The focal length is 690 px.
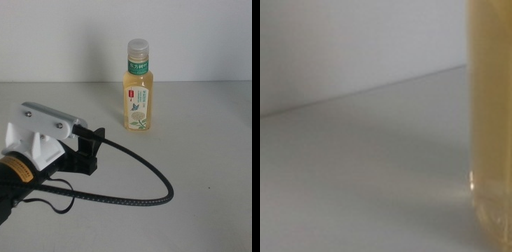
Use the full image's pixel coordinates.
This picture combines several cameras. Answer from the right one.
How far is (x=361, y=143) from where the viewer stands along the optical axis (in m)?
0.433

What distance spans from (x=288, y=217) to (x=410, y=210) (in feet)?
0.209

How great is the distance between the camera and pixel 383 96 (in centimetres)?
48.2

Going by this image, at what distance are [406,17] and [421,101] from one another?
0.057 meters

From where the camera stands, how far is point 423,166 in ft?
1.335

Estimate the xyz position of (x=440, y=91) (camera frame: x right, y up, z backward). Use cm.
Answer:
(3.7, 2.4, -47.9)

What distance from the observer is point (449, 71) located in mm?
502

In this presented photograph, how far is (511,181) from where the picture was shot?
11.99 inches

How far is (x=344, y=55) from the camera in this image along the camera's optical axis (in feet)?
1.532

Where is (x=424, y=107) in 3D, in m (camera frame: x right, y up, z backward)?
(0.025, 0.013, -0.463)

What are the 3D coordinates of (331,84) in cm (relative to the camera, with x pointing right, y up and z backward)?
(-3.5, 2.8, -47.5)

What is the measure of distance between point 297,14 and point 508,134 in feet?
0.657

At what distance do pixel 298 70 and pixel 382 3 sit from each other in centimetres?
6.9

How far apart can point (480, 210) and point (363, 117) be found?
13.8 centimetres

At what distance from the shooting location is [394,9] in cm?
46.1

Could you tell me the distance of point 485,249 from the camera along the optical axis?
1.121 feet

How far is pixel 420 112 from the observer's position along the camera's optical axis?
458 millimetres

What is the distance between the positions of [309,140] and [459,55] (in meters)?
0.127
